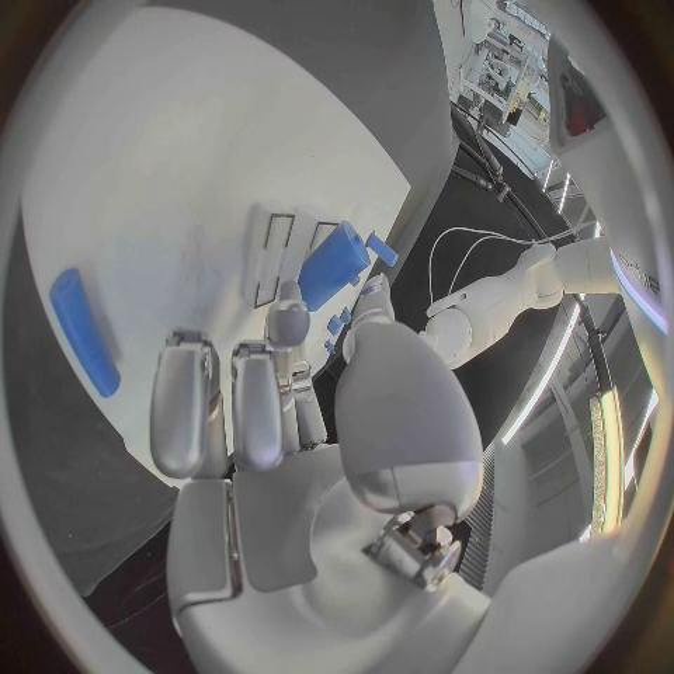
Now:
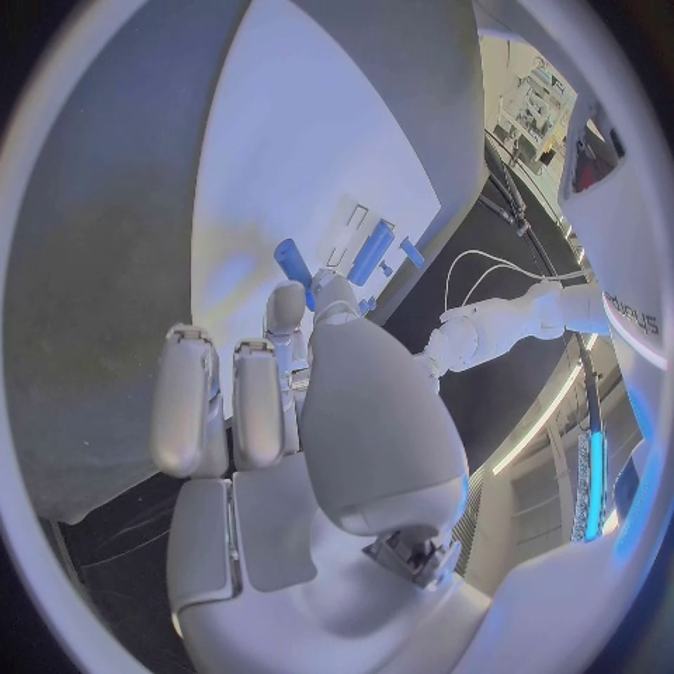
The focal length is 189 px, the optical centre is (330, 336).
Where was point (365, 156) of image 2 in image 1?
[274, 143]
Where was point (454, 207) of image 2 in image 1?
[425, 186]
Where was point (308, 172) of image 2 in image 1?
[176, 200]
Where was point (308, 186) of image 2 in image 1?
[185, 219]
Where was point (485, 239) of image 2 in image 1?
[463, 213]
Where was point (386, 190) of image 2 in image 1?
[327, 182]
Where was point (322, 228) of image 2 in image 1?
[234, 263]
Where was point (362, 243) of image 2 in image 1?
[304, 263]
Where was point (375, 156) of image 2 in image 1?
[292, 138]
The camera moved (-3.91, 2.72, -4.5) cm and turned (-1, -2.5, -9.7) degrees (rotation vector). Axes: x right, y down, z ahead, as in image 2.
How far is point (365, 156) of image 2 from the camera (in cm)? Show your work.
Match in image 1: (274, 143)
Lens distortion: too large to triangulate
Depth by eye ~ 12.0 cm
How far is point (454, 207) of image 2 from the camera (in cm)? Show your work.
Match in image 1: (425, 186)
Lens distortion: too large to triangulate
Depth by eye ~ 36.3 cm
